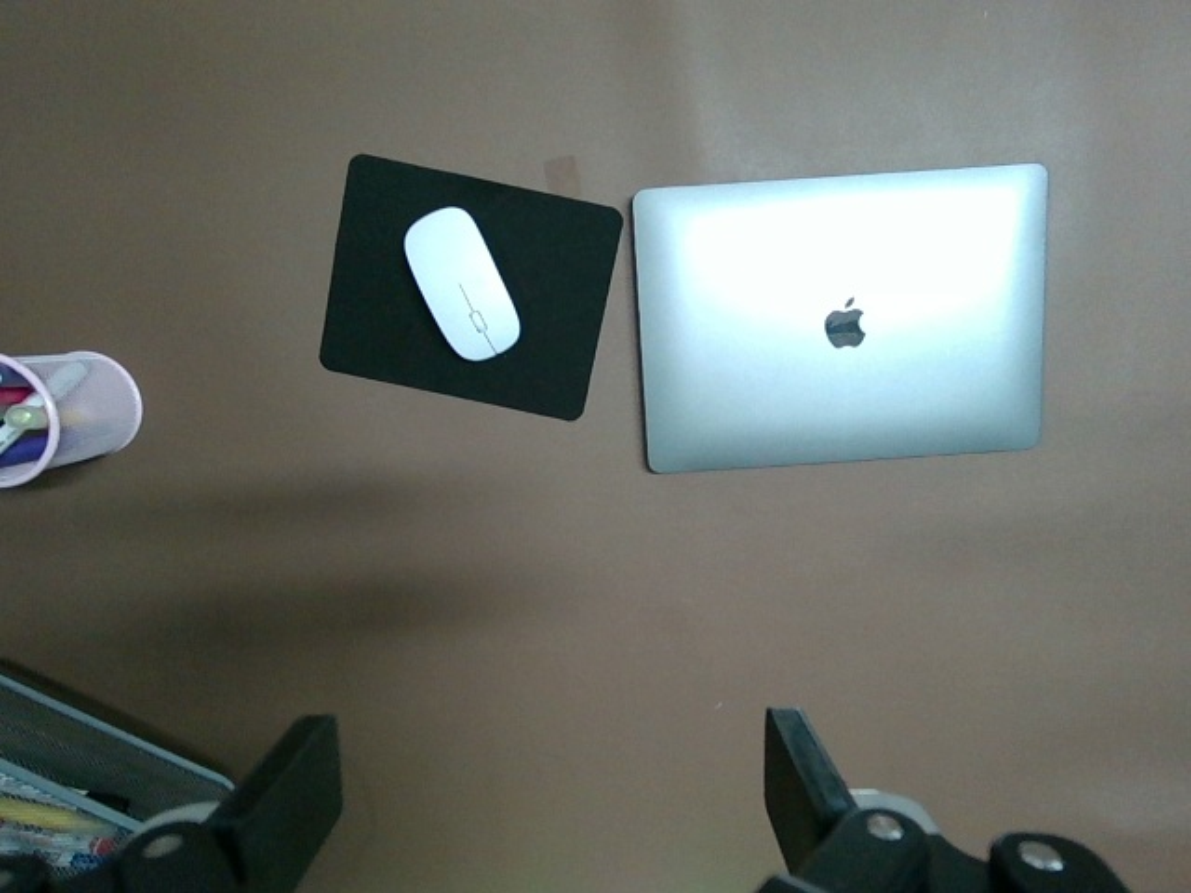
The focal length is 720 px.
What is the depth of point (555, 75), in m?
0.517
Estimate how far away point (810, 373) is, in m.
0.545
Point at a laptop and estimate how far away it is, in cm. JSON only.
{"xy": [832, 317], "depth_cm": 53.8}
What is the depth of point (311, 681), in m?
0.596
